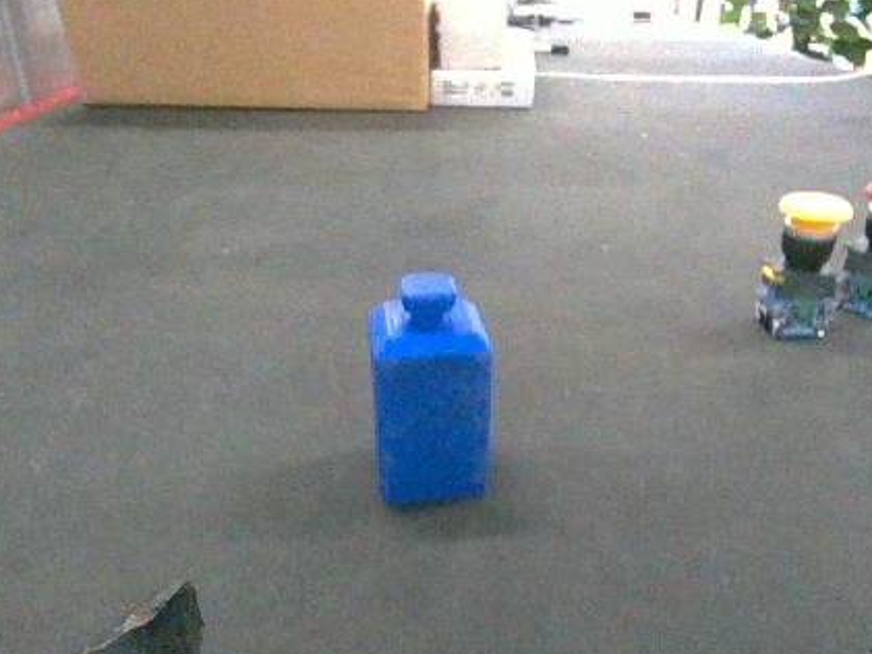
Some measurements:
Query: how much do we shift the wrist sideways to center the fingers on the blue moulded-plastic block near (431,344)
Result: Seen from the wrist camera, the blue moulded-plastic block near (431,344) is offset from the fingertips by 2.2 cm left.
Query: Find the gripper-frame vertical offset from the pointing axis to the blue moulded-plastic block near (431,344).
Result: The up/down move of the end effector in its own frame that lines it up with the blue moulded-plastic block near (431,344) is 6.5 cm down.
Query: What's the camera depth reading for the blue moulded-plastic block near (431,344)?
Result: From the viewpoint of this photo, the blue moulded-plastic block near (431,344) is 32.8 cm away.
